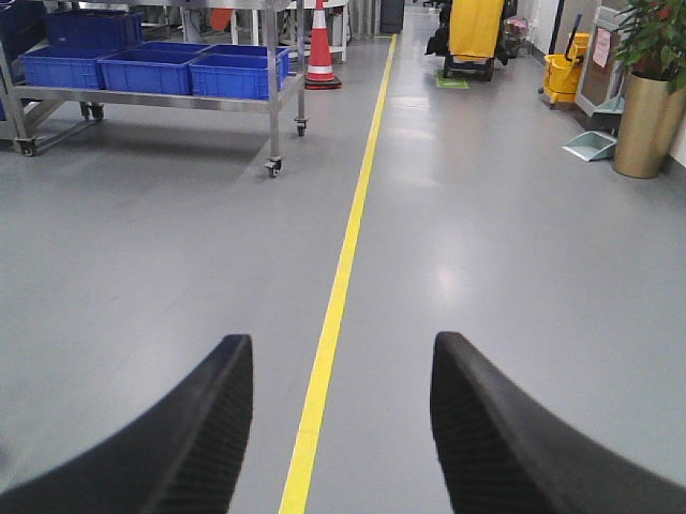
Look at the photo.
Need depth of the spot at <327, 254> from the camera. Report lengths in meters. Use a full sentence.
=> The spot at <327, 254> lies at roughly 2.18 m from the camera.
Is it the spot at <370, 314> or the spot at <117, 256> that's closer to the camera? Use a full sentence.
=> In this photo, of the spot at <370, 314> and the spot at <117, 256>, the one closer to the camera is the spot at <370, 314>.
Roughly how much farther back than the spot at <21, 361> is the spot at <625, 316>? Report lengths in meters. Use a full sentence.
=> The spot at <625, 316> sits deeper in the scene than the spot at <21, 361>, by 0.28 m.
How far off is the spot at <264, 402> from the spot at <327, 254>? Report lengths in meters. Use a full sentence.
=> From the spot at <327, 254> to the spot at <264, 402> it is 0.83 m.
what is distance of the spot at <264, 402> to the camera
Report lengths in meters. Use a full sentence.
=> The camera sees the spot at <264, 402> at a depth of 1.47 m.
i need the depth for the spot at <617, 377>
Report lengths in meters. Use a full sentence.
=> Looking through the camera, the spot at <617, 377> is about 1.60 m away.
I'm wondering how far the spot at <21, 361> is from the spot at <370, 314>. Report lengths in meters. Use a full sentence.
=> Measured point to point, the spot at <370, 314> and the spot at <21, 361> are 1.08 m apart.
